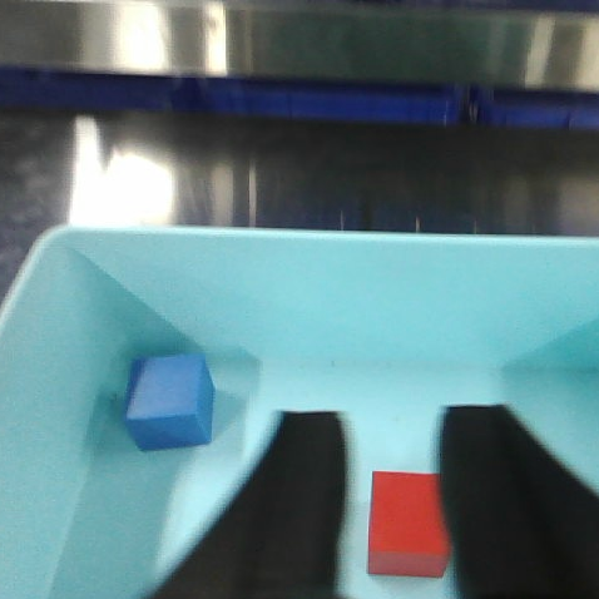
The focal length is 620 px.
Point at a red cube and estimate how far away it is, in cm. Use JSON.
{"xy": [409, 545], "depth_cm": 26.5}
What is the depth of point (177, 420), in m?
0.299
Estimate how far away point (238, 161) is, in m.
0.477
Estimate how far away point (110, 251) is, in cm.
29.6
